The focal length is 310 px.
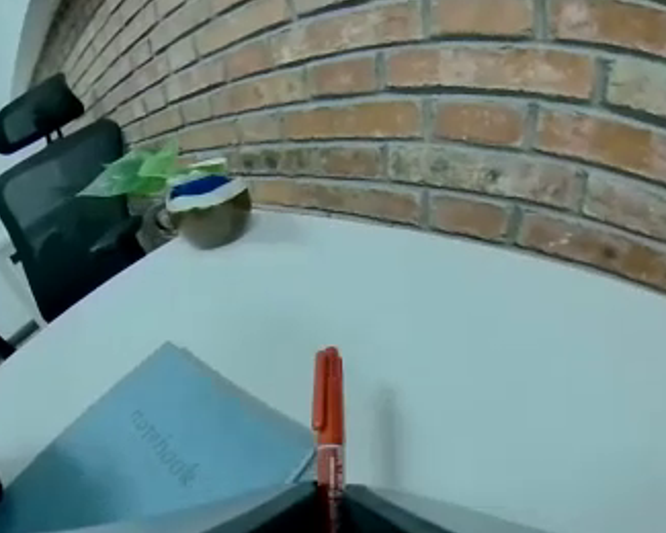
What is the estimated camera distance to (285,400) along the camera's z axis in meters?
0.17

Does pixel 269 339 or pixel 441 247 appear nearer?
pixel 269 339

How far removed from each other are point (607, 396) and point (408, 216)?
349 mm

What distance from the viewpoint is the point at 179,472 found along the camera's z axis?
124 mm

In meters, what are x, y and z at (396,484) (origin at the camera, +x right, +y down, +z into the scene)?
(0.029, 0.098, 0.116)

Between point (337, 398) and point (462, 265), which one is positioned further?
point (462, 265)

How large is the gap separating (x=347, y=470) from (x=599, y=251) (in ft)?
1.22

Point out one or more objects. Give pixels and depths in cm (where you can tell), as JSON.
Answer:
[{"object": "pen", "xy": [330, 476], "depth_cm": 10.0}, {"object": "notebook", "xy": [148, 447], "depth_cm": 13.8}, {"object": "black office chair", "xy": [56, 197]}]

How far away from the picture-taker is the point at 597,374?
5.75 inches

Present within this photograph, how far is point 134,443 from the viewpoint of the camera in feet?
0.47

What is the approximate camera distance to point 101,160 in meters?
0.83

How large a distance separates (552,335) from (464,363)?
71 millimetres

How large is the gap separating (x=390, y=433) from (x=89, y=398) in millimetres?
223

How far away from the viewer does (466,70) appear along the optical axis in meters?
0.31

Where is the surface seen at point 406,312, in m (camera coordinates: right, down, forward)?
(0.053, 0.032, 0.218)

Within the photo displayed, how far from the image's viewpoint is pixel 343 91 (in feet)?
1.36

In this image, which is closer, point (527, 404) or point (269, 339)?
point (527, 404)

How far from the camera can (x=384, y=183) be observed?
1.468 feet
